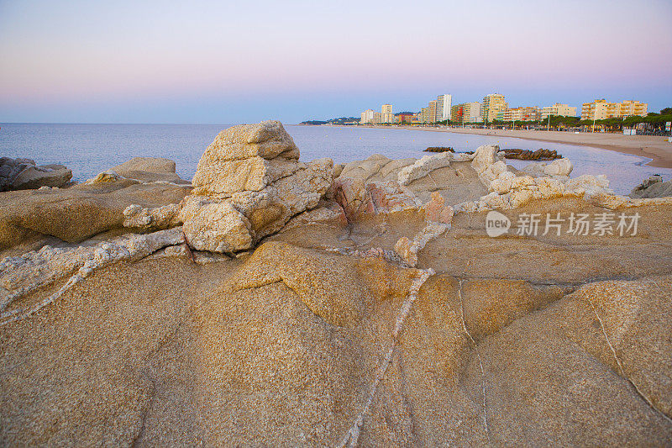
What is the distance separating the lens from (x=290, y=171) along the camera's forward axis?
7.54 meters

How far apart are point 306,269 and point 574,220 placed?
6.08 m

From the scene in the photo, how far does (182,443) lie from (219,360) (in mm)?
857

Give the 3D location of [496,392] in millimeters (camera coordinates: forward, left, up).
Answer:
(3682, -1587, -1666)

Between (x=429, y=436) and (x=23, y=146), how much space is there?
67508mm

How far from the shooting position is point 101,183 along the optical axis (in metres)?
8.84

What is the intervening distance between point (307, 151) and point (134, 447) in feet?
159

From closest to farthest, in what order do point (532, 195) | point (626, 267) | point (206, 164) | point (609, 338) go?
1. point (609, 338)
2. point (626, 267)
3. point (206, 164)
4. point (532, 195)

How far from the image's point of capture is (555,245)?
663 centimetres

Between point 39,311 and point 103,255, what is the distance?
96 cm

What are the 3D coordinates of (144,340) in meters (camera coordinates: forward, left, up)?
(4.14, 2.14, -1.30)

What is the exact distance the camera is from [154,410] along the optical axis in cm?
347

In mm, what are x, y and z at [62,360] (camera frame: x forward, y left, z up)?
(3863, 2845, -1416)

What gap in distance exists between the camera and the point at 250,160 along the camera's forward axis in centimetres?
718

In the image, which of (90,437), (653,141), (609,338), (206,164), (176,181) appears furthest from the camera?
(653,141)

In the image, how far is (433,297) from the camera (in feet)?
15.8

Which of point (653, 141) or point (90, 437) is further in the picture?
point (653, 141)

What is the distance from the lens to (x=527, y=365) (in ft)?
12.6

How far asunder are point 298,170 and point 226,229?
2.31m

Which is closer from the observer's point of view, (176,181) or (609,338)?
(609,338)

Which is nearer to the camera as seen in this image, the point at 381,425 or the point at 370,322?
the point at 381,425

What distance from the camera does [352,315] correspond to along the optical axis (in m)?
4.41

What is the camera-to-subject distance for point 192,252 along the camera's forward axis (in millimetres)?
6039
